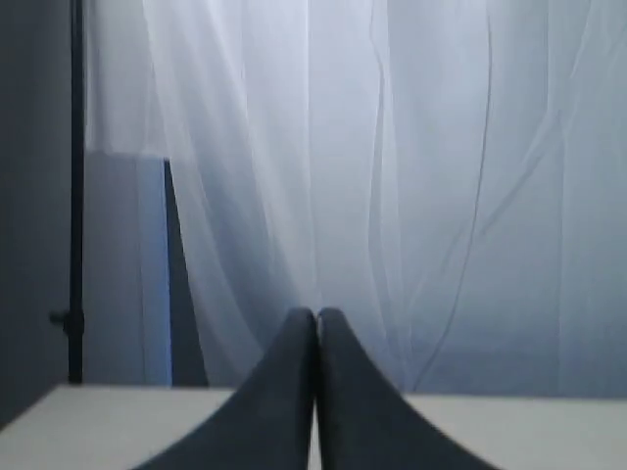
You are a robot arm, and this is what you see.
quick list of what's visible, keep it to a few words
white curtain, dark pole, pale tabletop, dark gripper
Measure the straight-line distance from the spot at pixel [397, 185] to the spot at pixel [607, 75]. Give it in mm. Number only.
346
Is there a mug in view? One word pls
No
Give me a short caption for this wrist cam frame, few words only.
Gripper facing a white curtain
I want to know how far the dark vertical pole at [75, 187] is from the camera. Give it in mm. Number only.
793
What's the depth of the spot at pixel [438, 105] in this frame (mm)? Number only.
753
